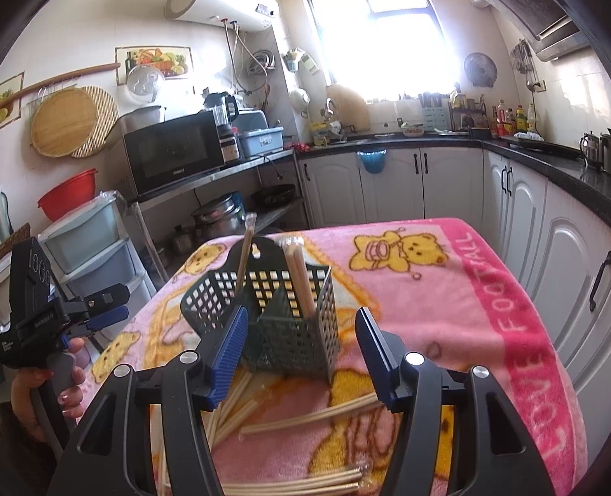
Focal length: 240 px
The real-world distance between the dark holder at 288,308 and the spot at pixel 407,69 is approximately 2137 mm.
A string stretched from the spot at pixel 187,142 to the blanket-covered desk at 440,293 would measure 964 mm.
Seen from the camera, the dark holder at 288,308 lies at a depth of 290 mm.
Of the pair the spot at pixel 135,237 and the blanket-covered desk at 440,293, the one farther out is the spot at pixel 135,237.
